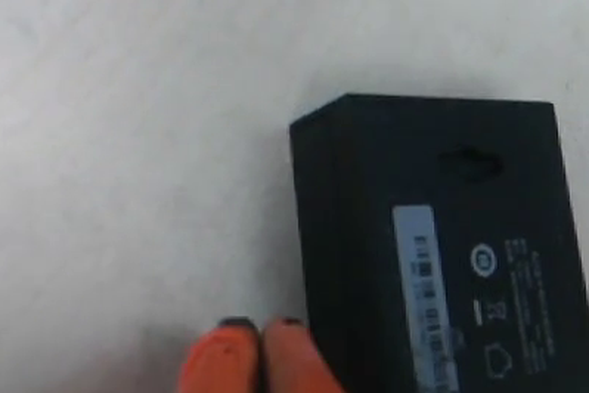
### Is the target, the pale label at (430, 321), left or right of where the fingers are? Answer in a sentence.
In this image, the pale label at (430, 321) sits on the gripper's right.

